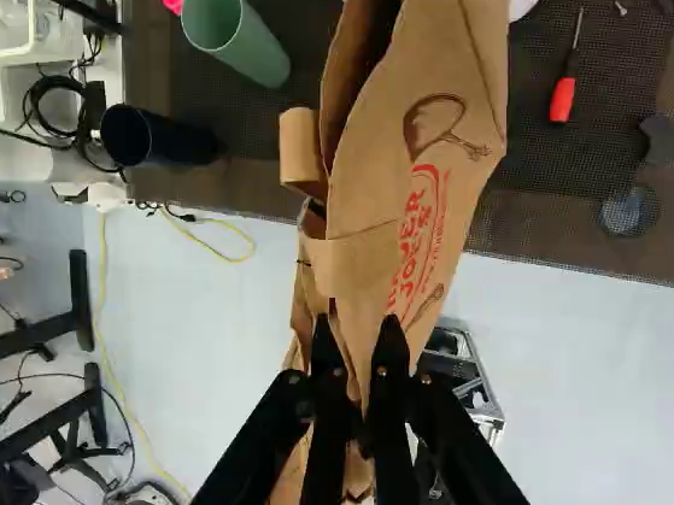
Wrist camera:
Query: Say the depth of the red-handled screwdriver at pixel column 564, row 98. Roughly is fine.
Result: about 16 inches
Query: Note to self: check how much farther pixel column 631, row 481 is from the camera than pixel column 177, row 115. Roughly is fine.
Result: about 19 inches
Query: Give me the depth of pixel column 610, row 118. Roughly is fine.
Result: about 16 inches
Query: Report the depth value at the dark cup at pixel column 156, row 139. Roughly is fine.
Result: about 18 inches
